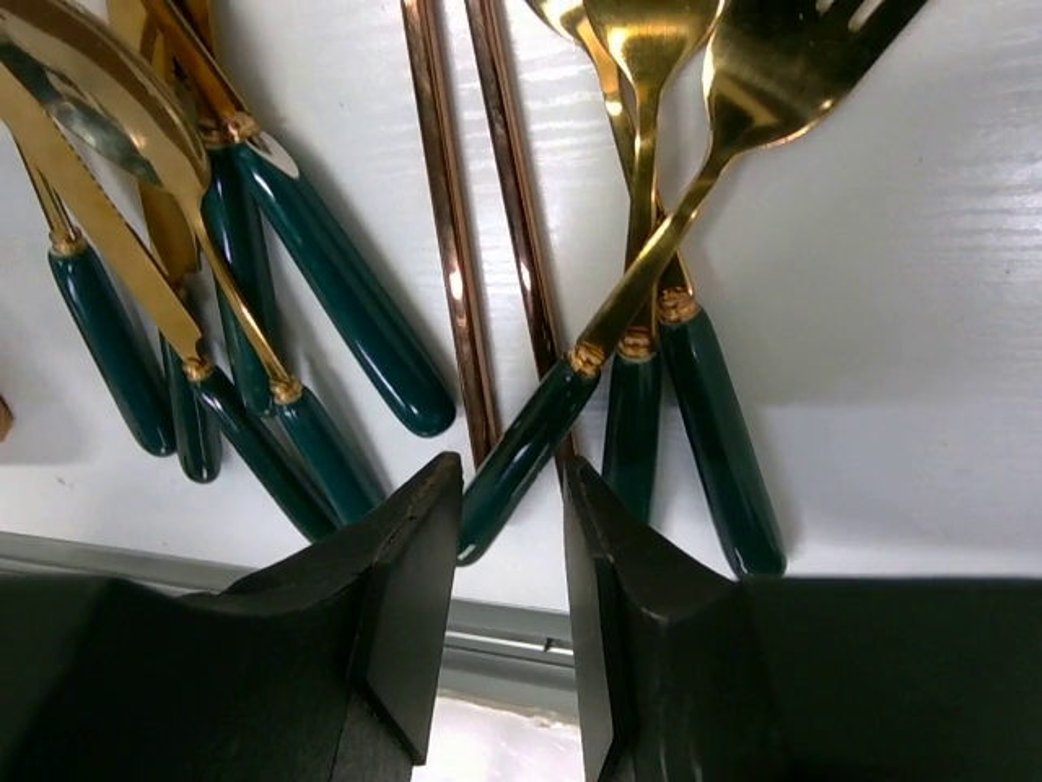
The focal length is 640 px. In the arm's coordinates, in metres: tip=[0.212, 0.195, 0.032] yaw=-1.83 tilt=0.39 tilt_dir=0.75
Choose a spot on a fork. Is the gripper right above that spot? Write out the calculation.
Fork: at (783, 64)
Going straight down, the gripper lands at: (522, 447)
Error right in the image ~ 0.041 m
Error up in the image ~ 0.085 m
Image right, in the arm's axes = (cos(yaw), sin(yaw)) = (cos(-1.83), sin(-1.83)) = (-0.256, -0.967)
Image up, in the arm's axes = (-sin(yaw), cos(yaw)) = (0.967, -0.256)
Move = error right * image right + error up * image up = 0.041 * (-0.256, -0.967) + 0.085 * (0.967, -0.256) = (0.072, -0.061) m
New position = tip + move = (0.212, 0.195) + (0.072, -0.061) = (0.284, 0.134) m
Distance to move = sqrt(0.072**2 + (-0.061)**2) = 0.094 m
Lined up (within 0.02 m)? 0.094 >= 0.02, so no
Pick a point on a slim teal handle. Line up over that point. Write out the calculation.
Slim teal handle: at (562, 395)
Going straight down, the gripper lands at: (522, 447)
Error right in the image ~ 0.009 m
Error up in the image ~ 0.017 m
Image right, in the arm's axes = (cos(yaw), sin(yaw)) = (cos(-1.83), sin(-1.83)) = (-0.256, -0.967)
Image up, in the arm's axes = (-sin(yaw), cos(yaw)) = (0.967, -0.256)
Move = error right * image right + error up * image up = 0.009 * (-0.256, -0.967) + 0.017 * (0.967, -0.256) = (0.014, -0.013) m
New position = tip + move = (0.212, 0.195) + (0.014, -0.013) = (0.226, 0.182) m
Distance to move = sqrt(0.014**2 + (-0.013)**2) = 0.019 m
Lined up already (within 0.02 m)? 0.019 < 0.02, so yes
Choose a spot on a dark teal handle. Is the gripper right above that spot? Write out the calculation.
Dark teal handle: at (728, 468)
Going straight down, the gripper lands at: (522, 447)
Error right in the image ~ 0.048 m
Error up in the image ~ 0.002 m
Image right, in the arm's axes = (cos(yaw), sin(yaw)) = (cos(-1.83), sin(-1.83)) = (-0.256, -0.967)
Image up, in the arm's axes = (-sin(yaw), cos(yaw)) = (0.967, -0.256)
Move = error right * image right + error up * image up = 0.048 * (-0.256, -0.967) + 0.002 * (0.967, -0.256) = (-0.010, -0.047) m
New position = tip + move = (0.212, 0.195) + (-0.010, -0.047) = (0.202, 0.148) m
Distance to move = sqrt((-0.010)**2 + (-0.047)**2) = 0.048 m
Lined up (within 0.02 m)? 0.048 >= 0.02, so no
